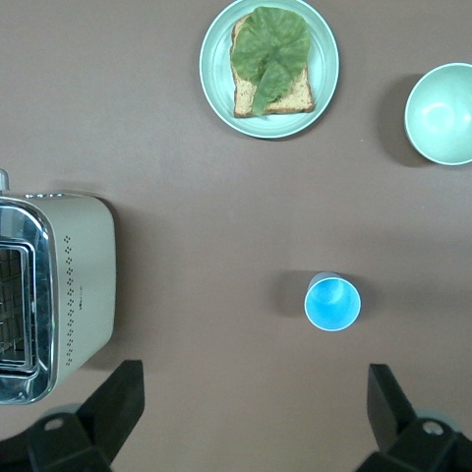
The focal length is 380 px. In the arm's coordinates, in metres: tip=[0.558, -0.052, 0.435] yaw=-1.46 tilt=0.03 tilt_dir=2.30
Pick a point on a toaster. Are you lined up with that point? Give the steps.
Toaster: pixel (39, 250)
Spot straight below the gripper: (280, 250)
Offset right in the picture ~ -0.271 m
Offset up in the picture ~ 0.028 m
Picture right, in the arm's axes = (cos(yaw), sin(yaw)) = (cos(-1.46), sin(-1.46)) = (0.111, -0.994)
Picture up, in the arm's axes = (-sin(yaw), cos(yaw)) = (0.994, 0.111)
Move = offset right * picture right + offset up * picture up = -0.271 * (0.111, -0.994) + 0.028 * (0.994, 0.111) = (-0.002, 0.272) m
Target = tip + move = (0.558, -0.052) + (-0.002, 0.272) = (0.556, 0.220) m
Distance to move = sqrt((-0.002)**2 + 0.272**2) = 0.272 m
Lined up (within 0.02 m)? 0.272 >= 0.02, so no
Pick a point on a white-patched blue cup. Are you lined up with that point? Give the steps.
White-patched blue cup: pixel (332, 300)
Spot straight below the gripper: (280, 250)
Offset right in the picture ~ 0.081 m
Offset up in the picture ~ -0.076 m
Picture right, in the arm's axes = (cos(yaw), sin(yaw)) = (cos(-1.46), sin(-1.46)) = (0.111, -0.994)
Picture up, in the arm's axes = (-sin(yaw), cos(yaw)) = (0.994, 0.111)
Move = offset right * picture right + offset up * picture up = 0.081 * (0.111, -0.994) + (-0.076) * (0.994, 0.111) = (-0.067, -0.089) m
Target = tip + move = (0.558, -0.052) + (-0.067, -0.089) = (0.491, -0.141) m
Distance to move = sqrt((-0.067)**2 + (-0.089)**2) = 0.111 m
Lined up (within 0.02 m)? 0.111 >= 0.02, so no
